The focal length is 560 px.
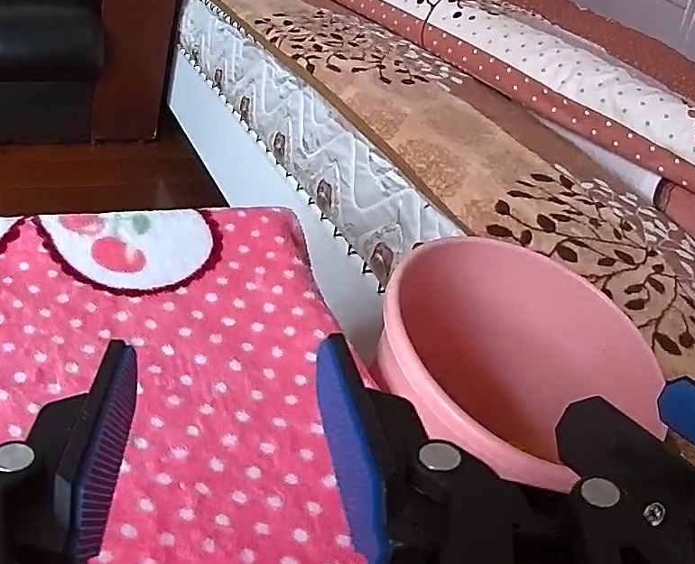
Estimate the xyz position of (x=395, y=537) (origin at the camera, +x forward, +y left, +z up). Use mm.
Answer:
(74, -8, -36)

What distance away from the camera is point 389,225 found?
701mm

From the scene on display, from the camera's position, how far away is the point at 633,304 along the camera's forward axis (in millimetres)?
475

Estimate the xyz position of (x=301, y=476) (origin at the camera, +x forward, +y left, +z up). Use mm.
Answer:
(266, 20, -97)

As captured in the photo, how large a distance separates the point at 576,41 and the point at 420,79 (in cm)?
26.7

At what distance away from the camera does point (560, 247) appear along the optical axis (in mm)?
525

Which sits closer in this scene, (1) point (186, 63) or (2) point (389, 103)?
(2) point (389, 103)

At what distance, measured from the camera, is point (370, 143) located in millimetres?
726

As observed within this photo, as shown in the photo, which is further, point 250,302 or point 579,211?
point 579,211

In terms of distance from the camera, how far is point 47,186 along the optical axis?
3.736ft

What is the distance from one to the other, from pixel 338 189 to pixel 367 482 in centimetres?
72.1

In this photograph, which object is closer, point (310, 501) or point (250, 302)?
point (310, 501)

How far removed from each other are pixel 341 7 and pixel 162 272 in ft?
3.095

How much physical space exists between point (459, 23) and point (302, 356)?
0.747m

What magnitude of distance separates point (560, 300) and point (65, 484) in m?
0.437

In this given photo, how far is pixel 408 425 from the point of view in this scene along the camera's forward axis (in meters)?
0.100

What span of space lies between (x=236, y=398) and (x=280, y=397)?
0.024m

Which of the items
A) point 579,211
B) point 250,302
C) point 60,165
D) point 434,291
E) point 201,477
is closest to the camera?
point 201,477

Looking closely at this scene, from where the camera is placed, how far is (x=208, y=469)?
0.253 metres

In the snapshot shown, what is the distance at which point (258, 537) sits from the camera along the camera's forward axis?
0.771ft

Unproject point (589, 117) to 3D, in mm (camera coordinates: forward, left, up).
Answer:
(694, -344, 209)

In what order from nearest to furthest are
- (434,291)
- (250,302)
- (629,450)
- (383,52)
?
(629,450), (250,302), (434,291), (383,52)

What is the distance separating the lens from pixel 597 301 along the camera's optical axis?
16.91 inches
